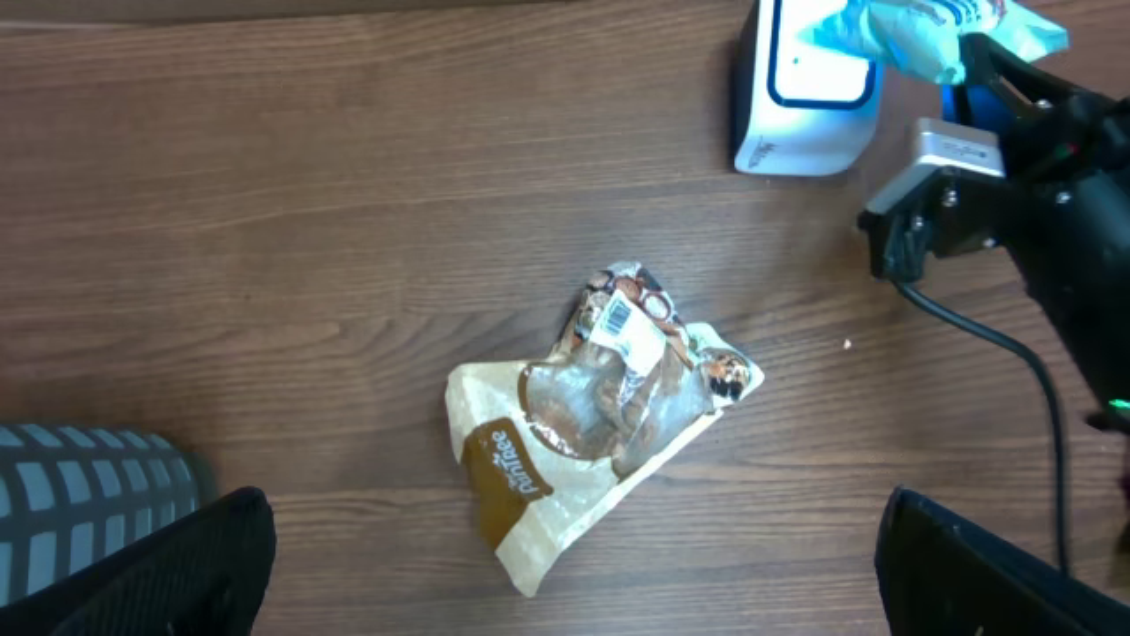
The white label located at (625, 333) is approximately 3.0 centimetres in width.
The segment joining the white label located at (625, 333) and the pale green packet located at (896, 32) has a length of 22.8 centimetres.
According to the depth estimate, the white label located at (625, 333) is 37.6 centimetres from the camera.
